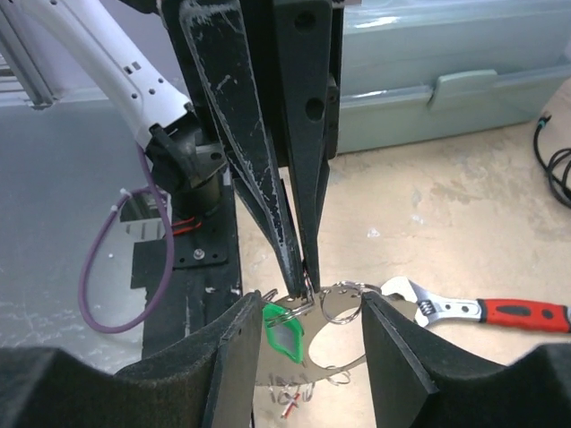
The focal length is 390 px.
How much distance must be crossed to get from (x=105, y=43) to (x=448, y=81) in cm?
41.0

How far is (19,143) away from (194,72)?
1.946ft

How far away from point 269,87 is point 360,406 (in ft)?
1.158

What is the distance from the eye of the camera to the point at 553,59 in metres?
0.545

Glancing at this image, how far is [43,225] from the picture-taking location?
53.6 cm

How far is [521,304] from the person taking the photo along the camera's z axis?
0.437 m

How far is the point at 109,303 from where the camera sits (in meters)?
0.467

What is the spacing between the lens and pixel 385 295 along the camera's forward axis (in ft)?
1.477

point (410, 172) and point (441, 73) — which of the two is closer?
point (441, 73)

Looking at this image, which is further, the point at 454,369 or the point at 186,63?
the point at 186,63

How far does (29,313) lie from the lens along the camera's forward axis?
1.517 feet

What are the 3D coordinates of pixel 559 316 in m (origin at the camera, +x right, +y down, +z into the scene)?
(0.322, 0.120, 0.427)

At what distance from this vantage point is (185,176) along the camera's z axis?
436 millimetres

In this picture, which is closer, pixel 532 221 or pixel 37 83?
pixel 532 221

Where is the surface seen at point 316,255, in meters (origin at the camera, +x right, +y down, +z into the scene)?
(0.014, 0.019, 0.174)

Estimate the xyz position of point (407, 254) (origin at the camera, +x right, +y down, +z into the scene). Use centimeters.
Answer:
(16.0, 5.3, 49.9)

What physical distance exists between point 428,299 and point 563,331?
0.530 ft

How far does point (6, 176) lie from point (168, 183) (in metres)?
0.298

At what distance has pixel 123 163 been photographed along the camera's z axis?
0.601 m

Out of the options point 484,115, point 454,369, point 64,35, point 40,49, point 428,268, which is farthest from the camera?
point 40,49

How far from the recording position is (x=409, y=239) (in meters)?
0.514

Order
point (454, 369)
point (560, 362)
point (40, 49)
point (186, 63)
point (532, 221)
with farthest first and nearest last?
1. point (40, 49)
2. point (532, 221)
3. point (186, 63)
4. point (454, 369)
5. point (560, 362)

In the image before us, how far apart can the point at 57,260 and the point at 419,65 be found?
521mm
